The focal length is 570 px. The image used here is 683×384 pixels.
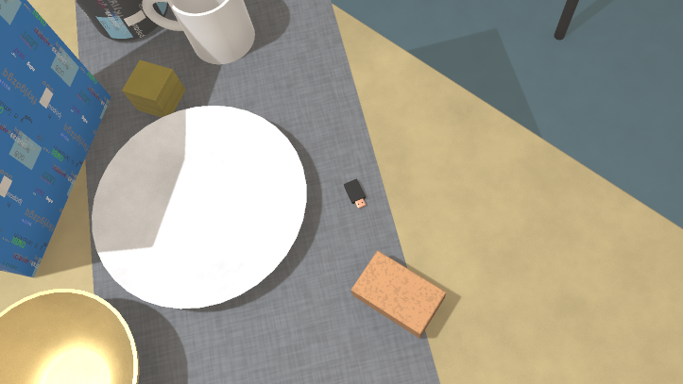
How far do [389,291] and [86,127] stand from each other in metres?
0.343

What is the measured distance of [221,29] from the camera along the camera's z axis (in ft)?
1.846

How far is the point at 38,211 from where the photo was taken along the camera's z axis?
52.5 centimetres

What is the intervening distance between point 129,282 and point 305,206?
0.167m

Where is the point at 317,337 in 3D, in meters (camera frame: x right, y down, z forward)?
(-0.020, 0.124, 0.485)

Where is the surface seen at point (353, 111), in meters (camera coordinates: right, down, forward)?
(0.012, -0.079, 0.569)

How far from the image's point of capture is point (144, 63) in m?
0.571

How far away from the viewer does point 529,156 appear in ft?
1.741

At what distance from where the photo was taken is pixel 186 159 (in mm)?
562

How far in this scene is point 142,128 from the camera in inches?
23.09

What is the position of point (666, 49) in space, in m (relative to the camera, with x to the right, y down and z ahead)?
(0.849, -0.372, 1.487)

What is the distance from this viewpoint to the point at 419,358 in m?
0.469

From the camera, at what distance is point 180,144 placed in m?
0.563

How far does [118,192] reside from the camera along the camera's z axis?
0.544 m
